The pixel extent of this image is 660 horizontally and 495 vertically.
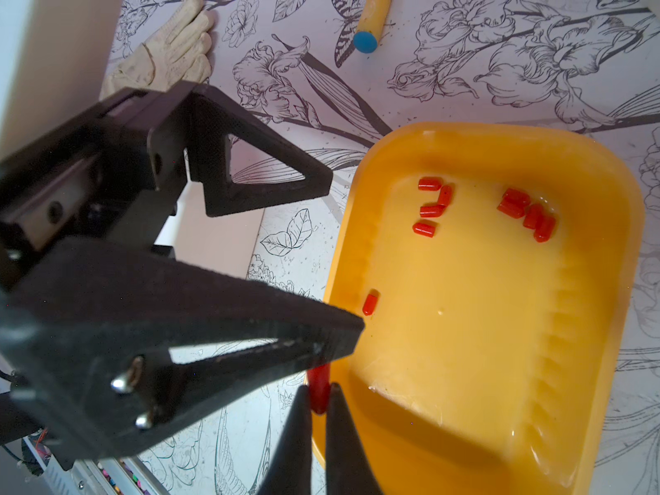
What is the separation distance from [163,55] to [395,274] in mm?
445

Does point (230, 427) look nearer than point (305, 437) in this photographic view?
No

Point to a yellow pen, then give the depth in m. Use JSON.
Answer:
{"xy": [371, 24], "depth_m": 0.268}

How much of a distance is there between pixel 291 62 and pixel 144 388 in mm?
350

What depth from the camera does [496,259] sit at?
0.764ft

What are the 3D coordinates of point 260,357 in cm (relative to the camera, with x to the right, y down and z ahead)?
(-2.2, 3.2, 8.7)

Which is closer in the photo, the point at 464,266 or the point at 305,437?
the point at 305,437

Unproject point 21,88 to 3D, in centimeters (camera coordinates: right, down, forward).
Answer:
(-7.7, -3.7, 6.5)

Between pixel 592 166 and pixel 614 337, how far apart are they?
0.089m

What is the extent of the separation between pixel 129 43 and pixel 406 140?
51.6 cm

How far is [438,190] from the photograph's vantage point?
25.0 cm

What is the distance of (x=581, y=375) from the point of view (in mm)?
169

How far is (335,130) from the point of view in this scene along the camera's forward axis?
29.7 cm

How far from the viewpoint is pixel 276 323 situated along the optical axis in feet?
0.230

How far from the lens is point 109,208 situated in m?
0.093

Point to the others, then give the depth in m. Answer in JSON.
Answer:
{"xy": [369, 304], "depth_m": 0.258}

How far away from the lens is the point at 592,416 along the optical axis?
155mm

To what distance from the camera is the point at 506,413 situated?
0.220 m

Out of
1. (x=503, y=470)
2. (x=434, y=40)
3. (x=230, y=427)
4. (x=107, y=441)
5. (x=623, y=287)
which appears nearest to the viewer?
(x=107, y=441)
